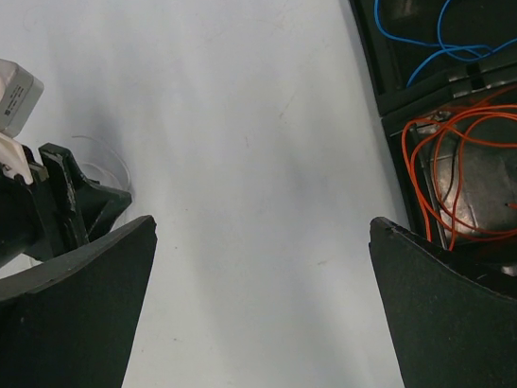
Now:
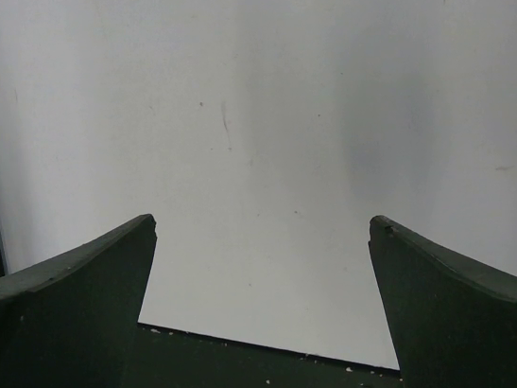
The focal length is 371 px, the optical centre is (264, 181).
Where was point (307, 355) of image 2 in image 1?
out of view
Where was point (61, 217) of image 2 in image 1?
out of view
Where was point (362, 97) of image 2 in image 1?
[206, 228]
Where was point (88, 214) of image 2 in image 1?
out of view
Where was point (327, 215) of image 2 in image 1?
[202, 336]
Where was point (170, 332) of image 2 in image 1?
out of view
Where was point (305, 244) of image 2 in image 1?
[190, 369]
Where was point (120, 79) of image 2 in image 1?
out of view
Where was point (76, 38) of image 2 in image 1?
out of view
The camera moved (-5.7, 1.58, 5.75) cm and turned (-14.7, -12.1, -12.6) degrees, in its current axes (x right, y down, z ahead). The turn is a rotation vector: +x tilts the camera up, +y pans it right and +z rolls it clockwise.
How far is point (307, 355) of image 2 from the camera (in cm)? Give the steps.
Same point in image 1: out of view, so can't triangulate
Depth ≈ 34.6 cm
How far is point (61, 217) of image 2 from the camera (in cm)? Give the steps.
Same point in image 1: out of view, so can't triangulate
Depth ≈ 50.9 cm
